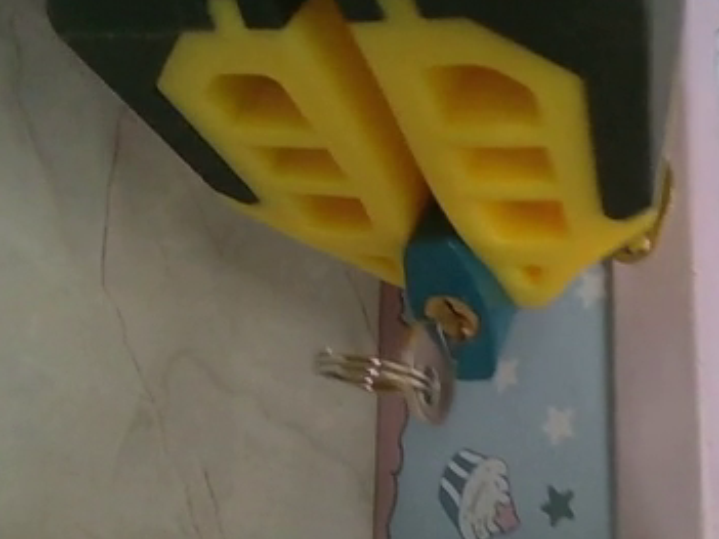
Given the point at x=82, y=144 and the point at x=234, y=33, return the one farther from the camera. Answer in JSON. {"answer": "point at x=82, y=144"}
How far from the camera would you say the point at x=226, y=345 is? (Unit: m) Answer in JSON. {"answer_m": 0.149}
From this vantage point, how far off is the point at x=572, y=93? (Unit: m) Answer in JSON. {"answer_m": 0.070}
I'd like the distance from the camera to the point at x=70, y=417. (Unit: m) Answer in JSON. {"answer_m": 0.128}
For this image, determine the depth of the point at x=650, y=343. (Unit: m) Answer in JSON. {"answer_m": 0.125}
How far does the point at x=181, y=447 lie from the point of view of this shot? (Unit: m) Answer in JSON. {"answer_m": 0.139}
